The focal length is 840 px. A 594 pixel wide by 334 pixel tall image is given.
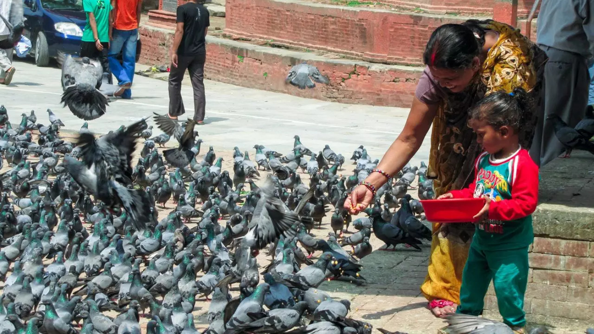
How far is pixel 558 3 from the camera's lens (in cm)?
766

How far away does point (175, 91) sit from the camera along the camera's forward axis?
1237cm

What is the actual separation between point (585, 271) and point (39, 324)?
11.3ft

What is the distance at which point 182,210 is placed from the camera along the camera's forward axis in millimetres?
8414

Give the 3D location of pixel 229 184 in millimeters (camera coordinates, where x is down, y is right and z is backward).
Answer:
(195, -752, -9461)

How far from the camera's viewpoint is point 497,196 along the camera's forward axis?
4227 millimetres

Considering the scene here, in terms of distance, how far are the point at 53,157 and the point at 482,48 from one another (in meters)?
6.92

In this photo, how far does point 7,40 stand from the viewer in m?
14.8

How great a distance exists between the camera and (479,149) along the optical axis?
4918 mm

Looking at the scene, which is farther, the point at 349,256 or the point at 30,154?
the point at 30,154

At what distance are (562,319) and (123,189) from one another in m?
3.36

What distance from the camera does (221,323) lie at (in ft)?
17.4

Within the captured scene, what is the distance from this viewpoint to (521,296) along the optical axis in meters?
4.30

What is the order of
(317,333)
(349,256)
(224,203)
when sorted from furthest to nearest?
(224,203) > (349,256) > (317,333)

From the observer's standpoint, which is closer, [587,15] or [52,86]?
[587,15]

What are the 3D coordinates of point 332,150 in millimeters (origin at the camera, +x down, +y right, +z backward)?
(-213, 478, -11219)

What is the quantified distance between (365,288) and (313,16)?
1122 centimetres

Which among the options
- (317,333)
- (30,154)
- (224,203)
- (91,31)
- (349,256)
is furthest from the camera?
(91,31)

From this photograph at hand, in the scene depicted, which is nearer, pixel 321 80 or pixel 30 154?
pixel 30 154

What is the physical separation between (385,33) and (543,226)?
1065 cm

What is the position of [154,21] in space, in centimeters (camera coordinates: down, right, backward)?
(-346, -338, -2002)

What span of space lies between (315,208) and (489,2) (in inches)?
333

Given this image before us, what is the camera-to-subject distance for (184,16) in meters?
12.3
